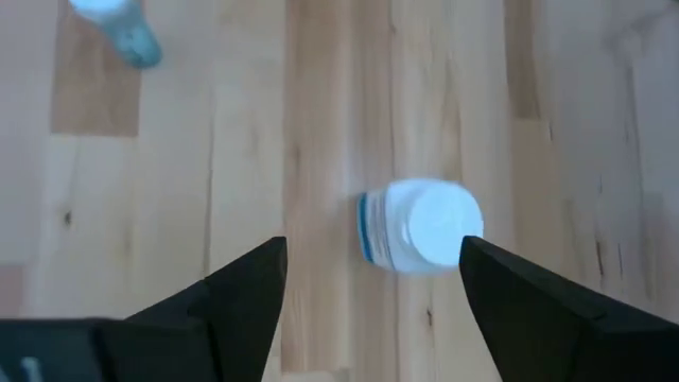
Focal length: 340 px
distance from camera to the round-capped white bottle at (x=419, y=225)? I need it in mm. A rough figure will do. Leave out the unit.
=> 152
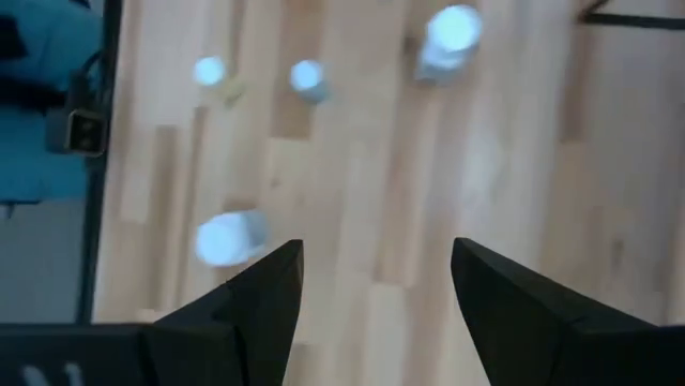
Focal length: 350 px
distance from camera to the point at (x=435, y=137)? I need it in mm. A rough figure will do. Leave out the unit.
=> 378
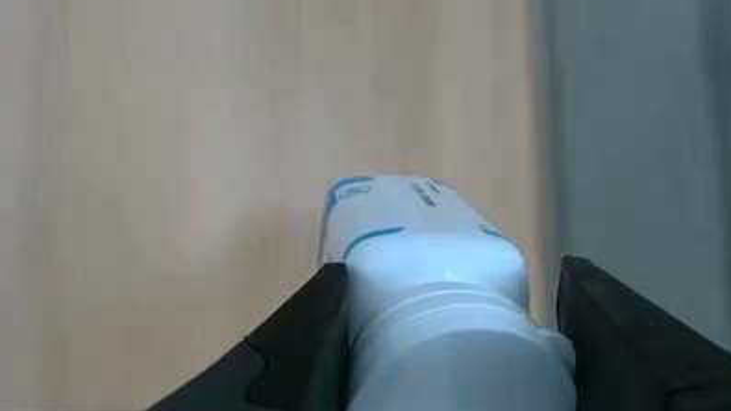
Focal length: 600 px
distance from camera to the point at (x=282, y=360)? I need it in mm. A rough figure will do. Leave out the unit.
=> 72
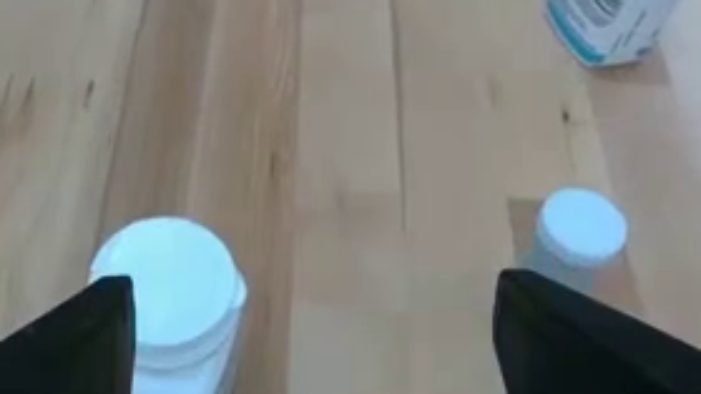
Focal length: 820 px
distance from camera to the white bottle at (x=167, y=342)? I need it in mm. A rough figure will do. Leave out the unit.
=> 199
